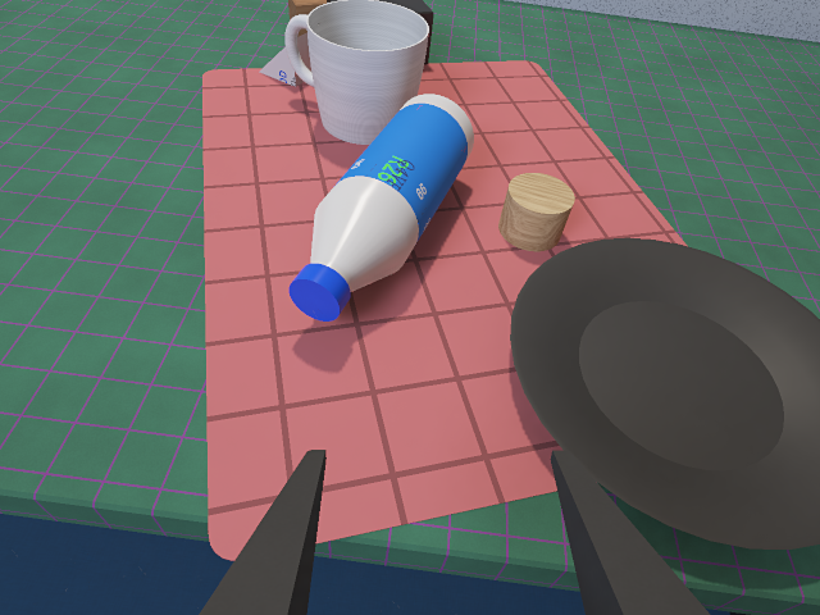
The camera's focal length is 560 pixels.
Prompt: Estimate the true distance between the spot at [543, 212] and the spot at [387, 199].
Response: 4.3 inches.

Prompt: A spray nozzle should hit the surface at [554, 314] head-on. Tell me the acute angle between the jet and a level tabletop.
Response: 70°.

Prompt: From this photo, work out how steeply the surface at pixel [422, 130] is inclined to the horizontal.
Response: 9°.

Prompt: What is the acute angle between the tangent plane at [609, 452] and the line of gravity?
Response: 70°.

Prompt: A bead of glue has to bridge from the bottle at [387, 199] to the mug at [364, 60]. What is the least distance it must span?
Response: 0.6 inches.

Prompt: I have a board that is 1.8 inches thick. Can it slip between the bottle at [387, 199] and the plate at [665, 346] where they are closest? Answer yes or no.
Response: Yes.

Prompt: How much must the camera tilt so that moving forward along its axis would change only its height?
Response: 42°.

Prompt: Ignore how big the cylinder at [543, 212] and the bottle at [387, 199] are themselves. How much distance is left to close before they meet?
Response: 1.4 inches.

